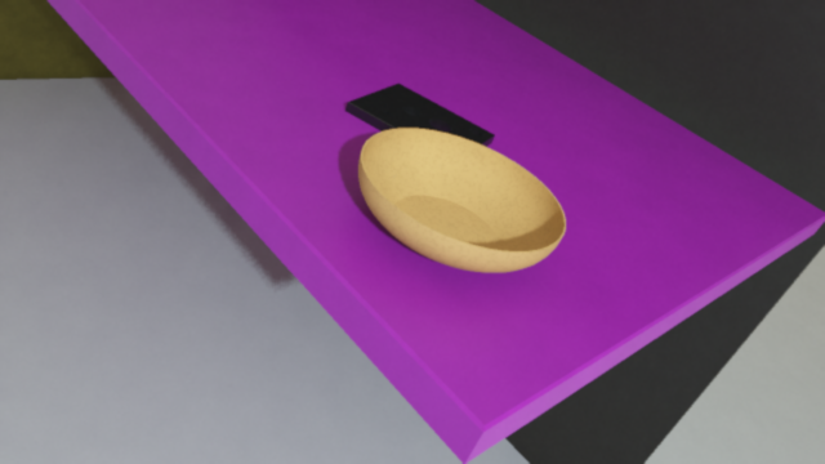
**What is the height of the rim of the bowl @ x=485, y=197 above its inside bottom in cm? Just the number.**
3.7

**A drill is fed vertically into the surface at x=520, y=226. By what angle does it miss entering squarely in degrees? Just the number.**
36

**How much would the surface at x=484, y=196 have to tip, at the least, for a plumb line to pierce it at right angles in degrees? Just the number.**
34

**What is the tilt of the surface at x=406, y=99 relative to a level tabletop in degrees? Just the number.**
0

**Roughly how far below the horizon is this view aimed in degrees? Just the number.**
32

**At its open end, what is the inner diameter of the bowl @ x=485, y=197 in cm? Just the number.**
14.1

